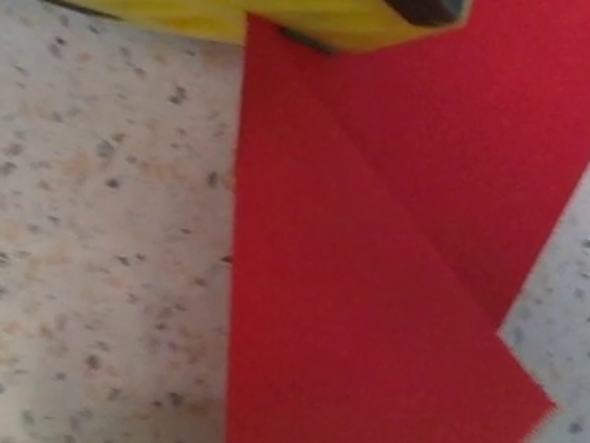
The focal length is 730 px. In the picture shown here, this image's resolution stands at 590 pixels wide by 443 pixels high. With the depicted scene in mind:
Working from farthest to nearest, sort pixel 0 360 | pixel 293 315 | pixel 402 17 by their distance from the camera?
pixel 293 315
pixel 0 360
pixel 402 17

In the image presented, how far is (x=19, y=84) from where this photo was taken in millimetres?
129

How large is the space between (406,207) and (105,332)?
6.6 centimetres

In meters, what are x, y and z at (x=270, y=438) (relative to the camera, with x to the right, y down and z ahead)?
(-0.005, 0.041, 0.137)

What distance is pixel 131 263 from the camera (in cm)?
13.2

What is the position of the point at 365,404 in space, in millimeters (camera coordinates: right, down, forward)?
(14, 36, 145)

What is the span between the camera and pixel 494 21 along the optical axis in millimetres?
165

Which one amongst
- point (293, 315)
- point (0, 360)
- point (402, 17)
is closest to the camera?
point (402, 17)

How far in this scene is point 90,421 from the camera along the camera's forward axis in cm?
12.5

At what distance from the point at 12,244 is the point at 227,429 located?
52mm

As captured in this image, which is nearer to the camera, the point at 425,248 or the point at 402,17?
the point at 402,17

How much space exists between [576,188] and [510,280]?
0.027m

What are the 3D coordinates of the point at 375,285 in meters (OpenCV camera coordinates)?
(0.016, 0.013, 0.148)

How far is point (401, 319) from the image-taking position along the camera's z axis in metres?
0.149

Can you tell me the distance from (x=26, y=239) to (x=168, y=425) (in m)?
0.042

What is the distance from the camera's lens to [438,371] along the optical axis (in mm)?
151

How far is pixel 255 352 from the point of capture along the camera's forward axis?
0.138 metres

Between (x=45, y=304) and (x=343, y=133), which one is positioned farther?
(x=343, y=133)

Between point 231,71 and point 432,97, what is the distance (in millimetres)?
43

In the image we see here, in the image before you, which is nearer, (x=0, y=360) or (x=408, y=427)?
(x=0, y=360)

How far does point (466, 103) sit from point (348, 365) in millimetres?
61

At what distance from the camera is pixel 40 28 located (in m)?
0.131

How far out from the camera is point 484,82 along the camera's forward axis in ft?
0.534
